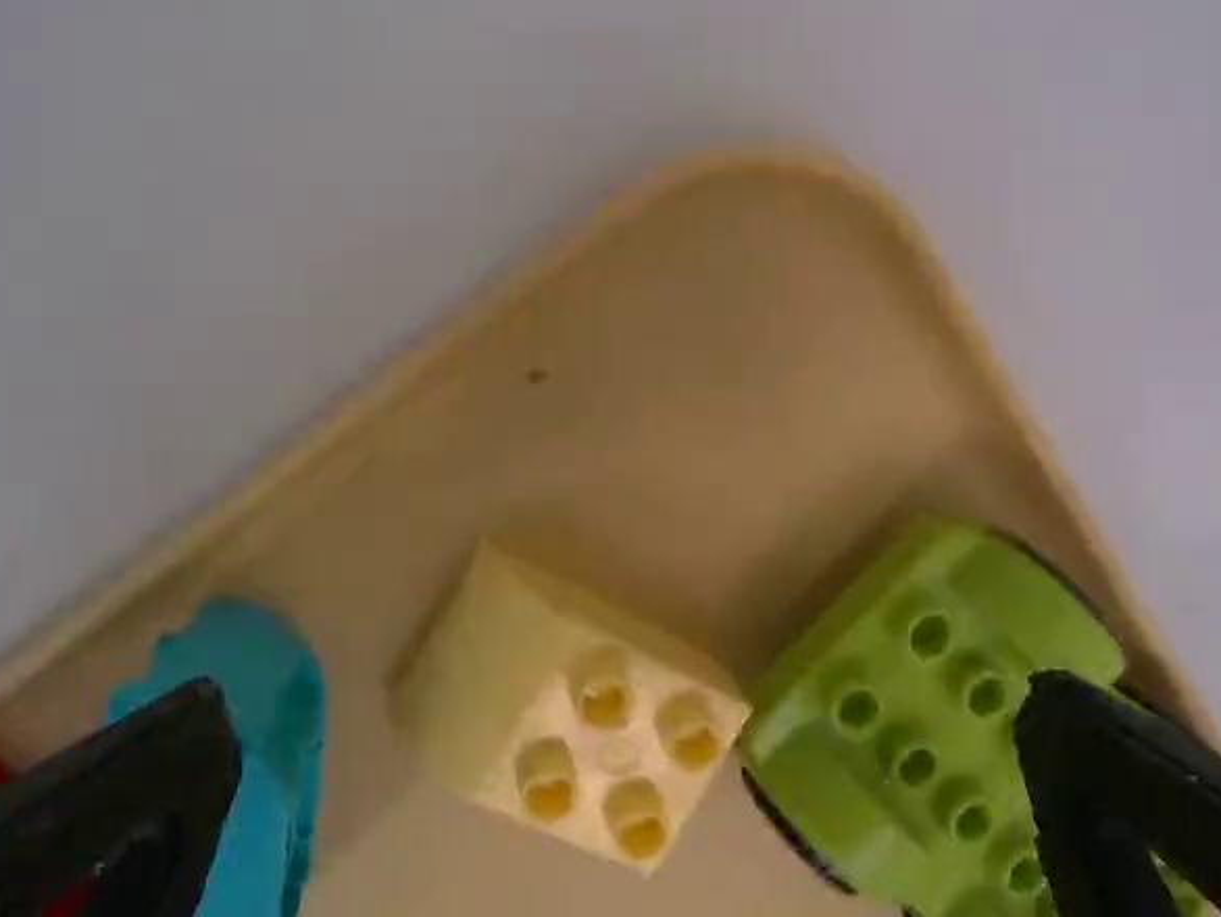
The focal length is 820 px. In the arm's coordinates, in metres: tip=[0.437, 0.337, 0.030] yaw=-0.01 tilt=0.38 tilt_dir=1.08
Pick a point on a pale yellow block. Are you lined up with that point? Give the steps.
Pale yellow block: at (569, 709)
Where the gripper would land: (593, 626)
Offset right in the picture ≈ -0.004 m
Offset up in the picture ≈ -0.012 m
Picture right, in the arm's axes = (cos(yaw), sin(yaw)) = (cos(-0.01), sin(-0.01)) = (1.000, -0.010)
Picture up, in the arm's axes = (-sin(yaw), cos(yaw)) = (0.010, 1.000)
Move = offset right * picture right + offset up * picture up = -0.004 * (1.000, -0.010) + (-0.012) * (0.010, 1.000) = (-0.004, -0.012) m
Target = tip + move = (0.437, 0.337) + (-0.004, -0.012) = (0.433, 0.325) m
Length of the move = sqrt((-0.004)^2 + (-0.012)^2) = 0.013 m
Lined up (within 0.02 m)? 0.013 < 0.02, so yes
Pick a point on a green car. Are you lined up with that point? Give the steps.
Green car: at (922, 699)
Where the gripper would land: (593, 626)
Offset right in the picture ≈ 0.054 m
Offset up in the picture ≈ -0.015 m
Picture right, in the arm's axes = (cos(yaw), sin(yaw)) = (cos(-0.01), sin(-0.01)) = (1.000, -0.010)
Picture up, in the arm's axes = (-sin(yaw), cos(yaw)) = (0.010, 1.000)
Move = offset right * picture right + offset up * picture up = 0.054 * (1.000, -0.010) + (-0.015) * (0.010, 1.000) = (0.054, -0.016) m
Target = tip + move = (0.437, 0.337) + (0.054, -0.016) = (0.491, 0.321) m
Length of the move = sqrt(0.054^2 + (-0.016)^2) = 0.056 m
Lined up (within 0.02 m)? 0.056 >= 0.02, so no
